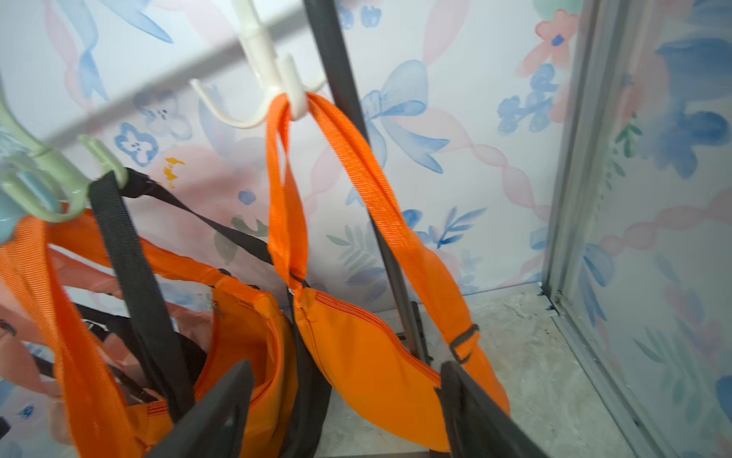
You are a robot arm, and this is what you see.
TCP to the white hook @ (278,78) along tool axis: 10cm.
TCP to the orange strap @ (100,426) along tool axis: 6cm.
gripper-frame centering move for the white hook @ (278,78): Left by 4cm, up by 9cm.
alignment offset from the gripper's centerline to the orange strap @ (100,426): Left by 21cm, down by 15cm.
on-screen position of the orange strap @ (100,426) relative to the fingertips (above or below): Below.
